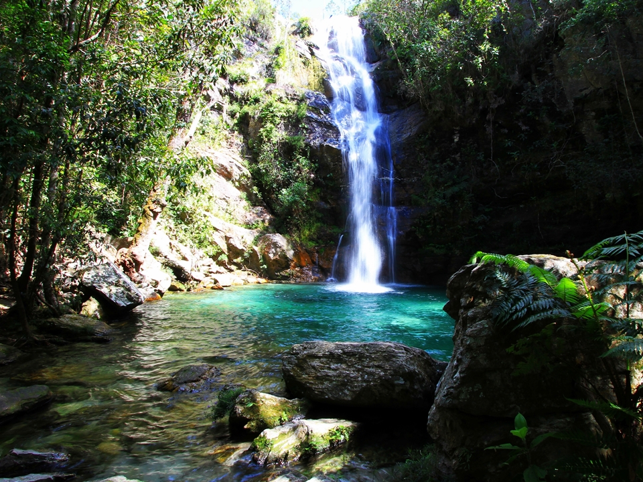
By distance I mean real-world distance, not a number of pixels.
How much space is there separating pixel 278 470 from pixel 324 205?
18067mm

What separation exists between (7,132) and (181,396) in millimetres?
4103

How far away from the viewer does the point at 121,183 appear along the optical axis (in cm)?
849

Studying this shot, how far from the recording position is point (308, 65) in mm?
24378

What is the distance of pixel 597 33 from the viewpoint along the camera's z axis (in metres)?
12.0

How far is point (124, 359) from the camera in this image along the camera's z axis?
606 cm

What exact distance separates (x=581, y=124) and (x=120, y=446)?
645 inches

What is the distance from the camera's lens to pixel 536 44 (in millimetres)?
14842

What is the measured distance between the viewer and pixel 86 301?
9020mm

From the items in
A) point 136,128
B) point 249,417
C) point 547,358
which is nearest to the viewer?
point 547,358

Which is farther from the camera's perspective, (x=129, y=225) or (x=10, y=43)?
(x=129, y=225)

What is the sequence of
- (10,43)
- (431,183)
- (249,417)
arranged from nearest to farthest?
(249,417)
(10,43)
(431,183)

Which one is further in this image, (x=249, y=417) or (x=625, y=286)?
(x=249, y=417)

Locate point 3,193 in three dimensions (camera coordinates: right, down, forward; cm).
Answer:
(-448, -68, 584)

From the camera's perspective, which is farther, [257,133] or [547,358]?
[257,133]

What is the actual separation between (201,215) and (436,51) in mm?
12432

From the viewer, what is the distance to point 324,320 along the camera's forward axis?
8873mm

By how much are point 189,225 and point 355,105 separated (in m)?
12.5

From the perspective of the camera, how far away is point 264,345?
22.0ft

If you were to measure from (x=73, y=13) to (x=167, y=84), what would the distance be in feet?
6.86

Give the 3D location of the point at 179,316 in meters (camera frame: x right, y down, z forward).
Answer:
(-3.32, 1.80, 9.36)

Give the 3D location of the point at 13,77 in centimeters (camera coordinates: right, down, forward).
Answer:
(-400, -214, 537)

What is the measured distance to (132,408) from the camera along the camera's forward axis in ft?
14.2
